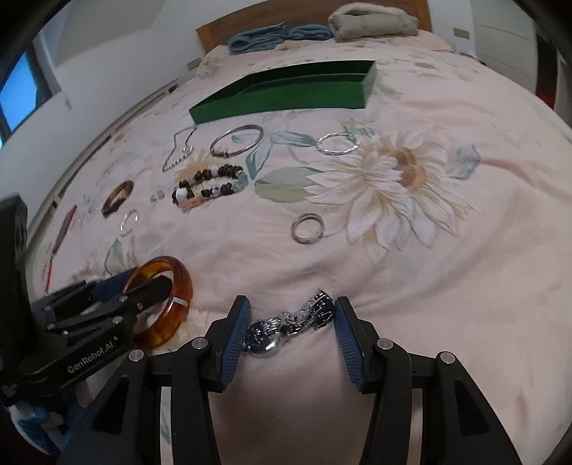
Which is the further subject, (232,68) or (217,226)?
(232,68)

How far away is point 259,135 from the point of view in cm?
23.1

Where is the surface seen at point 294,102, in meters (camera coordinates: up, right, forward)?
(0.186, 0.005, 0.247)

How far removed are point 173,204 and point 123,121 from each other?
1737 millimetres

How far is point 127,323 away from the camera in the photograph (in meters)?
0.087

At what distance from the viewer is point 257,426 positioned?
8.0 centimetres

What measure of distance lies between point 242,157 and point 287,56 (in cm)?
93.2

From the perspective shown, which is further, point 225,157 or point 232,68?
point 232,68

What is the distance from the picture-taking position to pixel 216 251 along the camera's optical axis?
5.64 inches

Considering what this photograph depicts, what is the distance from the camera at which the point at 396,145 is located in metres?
0.160

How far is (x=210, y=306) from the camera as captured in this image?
12.1 centimetres

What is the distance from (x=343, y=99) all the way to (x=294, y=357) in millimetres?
268

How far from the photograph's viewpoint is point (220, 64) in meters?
1.049

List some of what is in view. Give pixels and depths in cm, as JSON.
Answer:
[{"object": "silver watch", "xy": [289, 322], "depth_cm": 10.7}]

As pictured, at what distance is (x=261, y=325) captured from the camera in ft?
0.357

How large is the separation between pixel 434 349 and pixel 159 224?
0.228 meters

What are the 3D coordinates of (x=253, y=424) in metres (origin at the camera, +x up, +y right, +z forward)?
(-0.089, -0.019, 0.081)

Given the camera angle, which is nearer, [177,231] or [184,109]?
[177,231]
